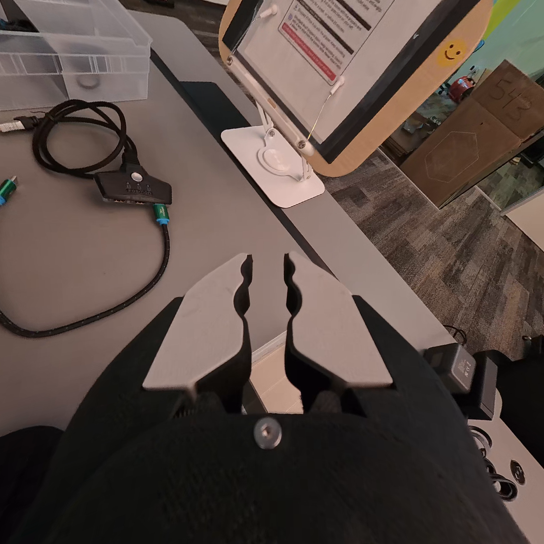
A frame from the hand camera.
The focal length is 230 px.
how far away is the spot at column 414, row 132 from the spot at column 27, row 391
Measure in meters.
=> That's roughly 3.377 meters.
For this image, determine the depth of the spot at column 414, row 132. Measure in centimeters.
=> That's 255.7 centimeters.
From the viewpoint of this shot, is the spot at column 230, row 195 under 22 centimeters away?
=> no
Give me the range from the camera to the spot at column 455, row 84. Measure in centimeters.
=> 484.4 centimeters, roughly.
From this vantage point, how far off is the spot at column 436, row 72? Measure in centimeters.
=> Somewhere near 26.3 centimeters.
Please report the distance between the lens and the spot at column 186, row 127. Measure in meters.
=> The spot at column 186, row 127 sits about 0.471 meters away.
